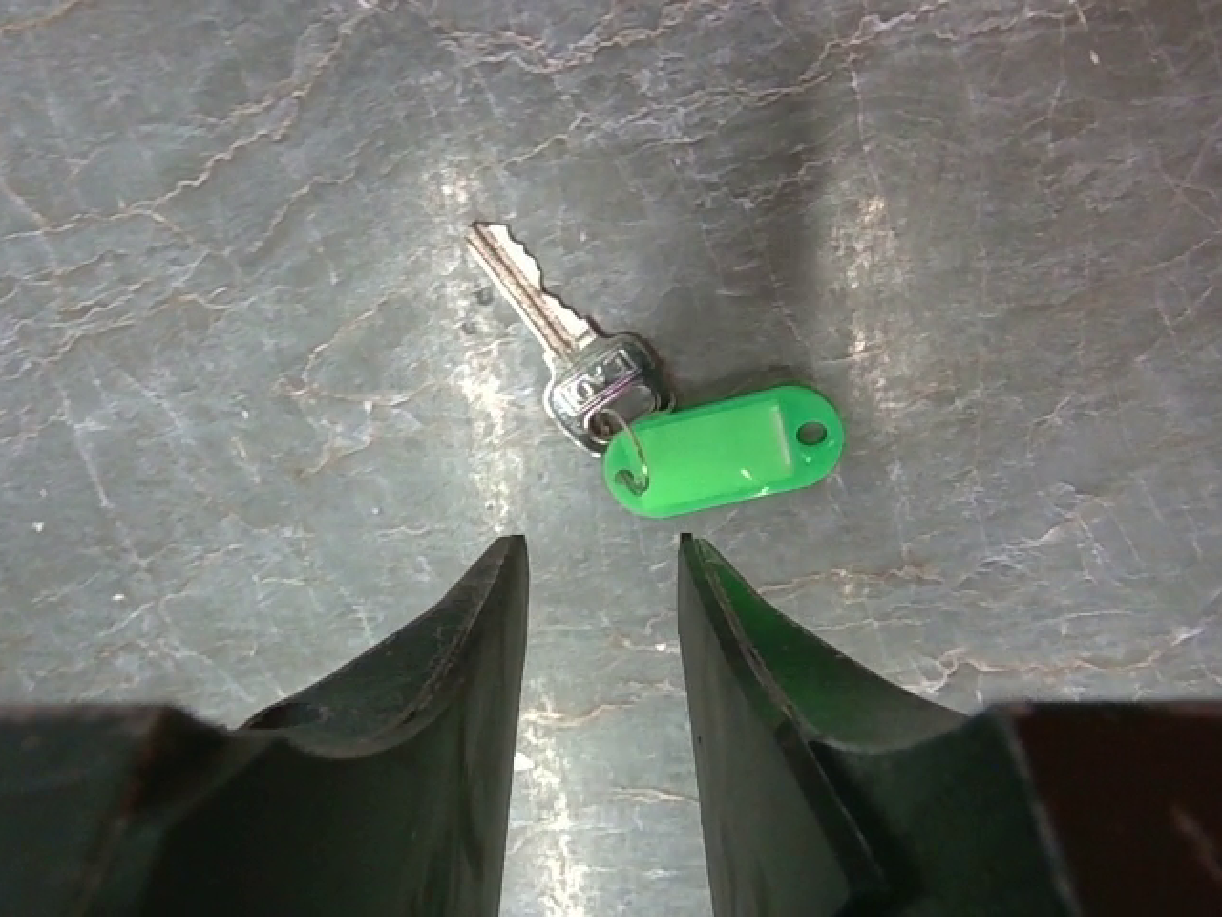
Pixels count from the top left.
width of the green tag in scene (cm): 2.1
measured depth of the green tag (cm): 16.7
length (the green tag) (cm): 4.9
